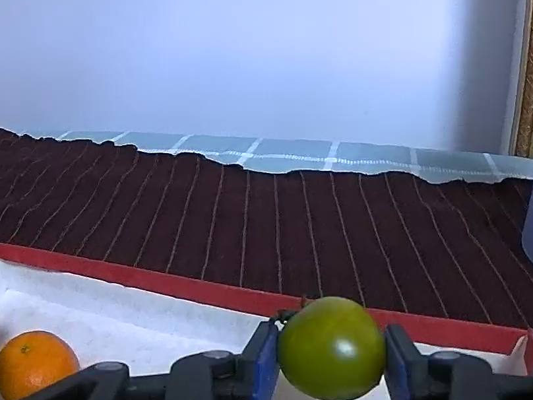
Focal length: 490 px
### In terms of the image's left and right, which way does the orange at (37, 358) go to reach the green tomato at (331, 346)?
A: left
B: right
B: right

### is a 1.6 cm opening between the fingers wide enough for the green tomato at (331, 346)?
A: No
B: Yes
A: No

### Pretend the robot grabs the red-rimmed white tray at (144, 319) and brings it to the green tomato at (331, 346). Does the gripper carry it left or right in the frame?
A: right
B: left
A: right

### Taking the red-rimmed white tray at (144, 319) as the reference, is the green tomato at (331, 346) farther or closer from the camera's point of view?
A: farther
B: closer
B: closer

